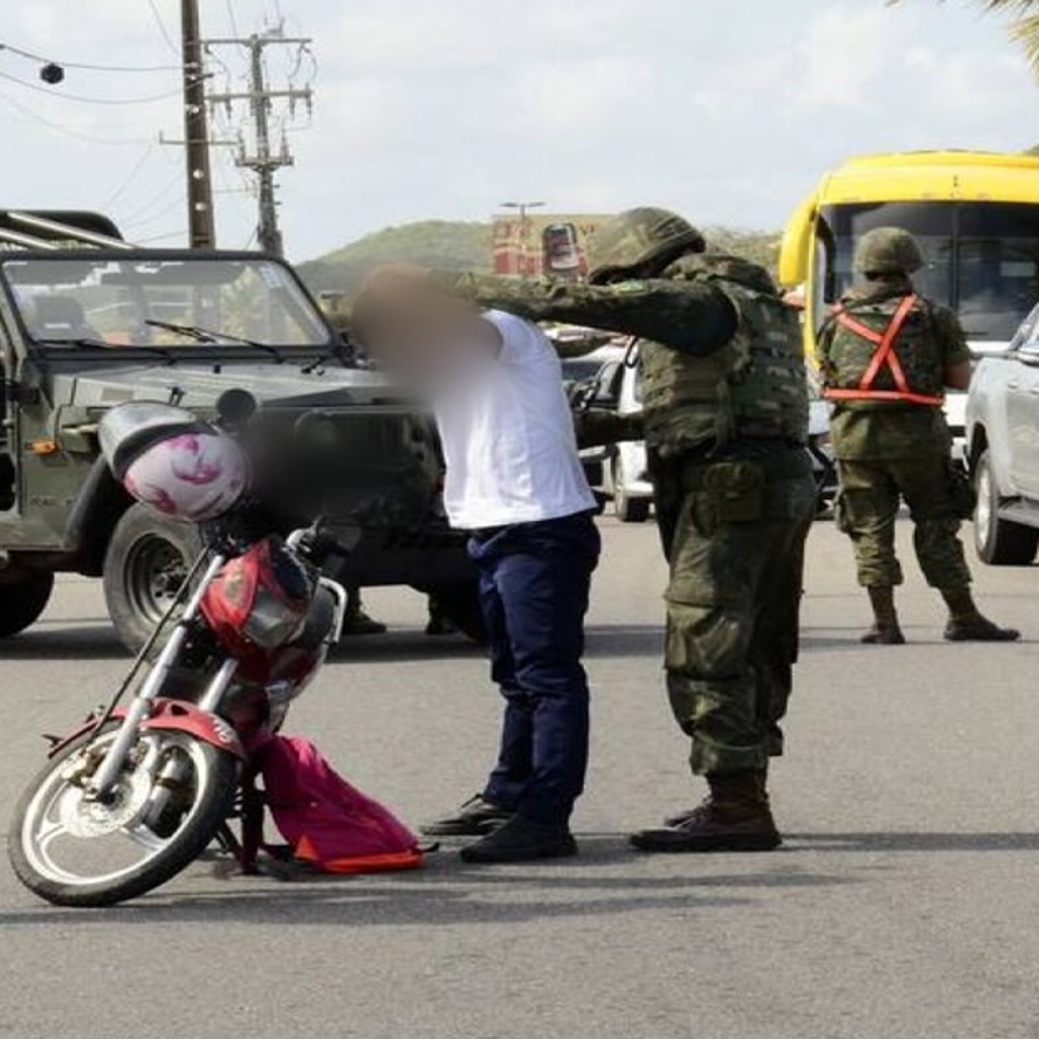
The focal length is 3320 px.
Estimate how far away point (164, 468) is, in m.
7.875
